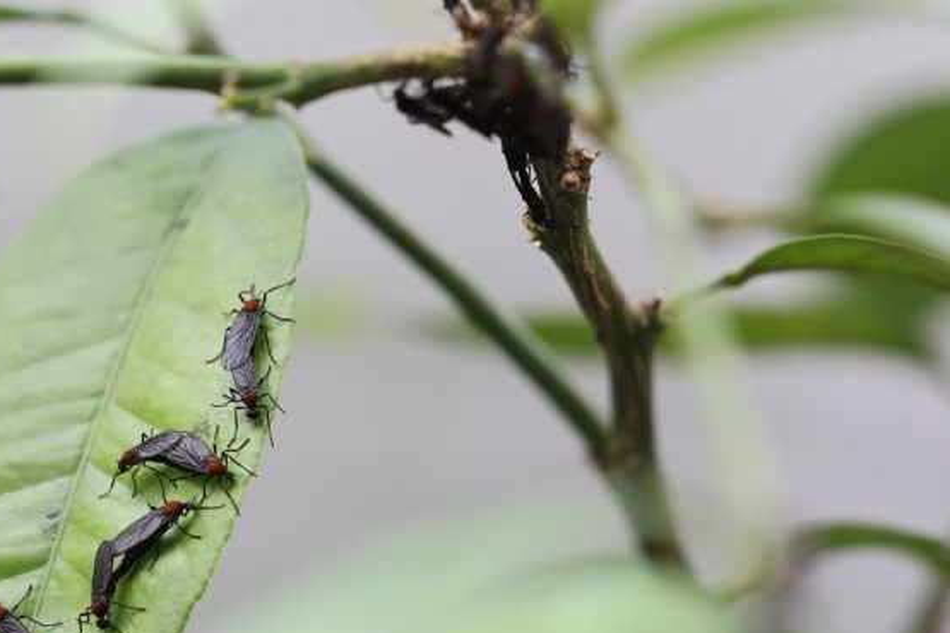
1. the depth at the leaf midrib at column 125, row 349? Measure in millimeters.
About 175 mm.
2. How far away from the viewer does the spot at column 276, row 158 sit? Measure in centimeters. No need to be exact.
About 18 cm.
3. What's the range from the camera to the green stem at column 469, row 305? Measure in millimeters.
About 197 mm.
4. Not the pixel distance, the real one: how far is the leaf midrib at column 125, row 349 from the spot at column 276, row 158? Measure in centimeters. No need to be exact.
About 2 cm.
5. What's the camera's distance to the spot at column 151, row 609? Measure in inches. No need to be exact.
About 6 in.
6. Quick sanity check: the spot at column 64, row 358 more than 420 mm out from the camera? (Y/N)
N.
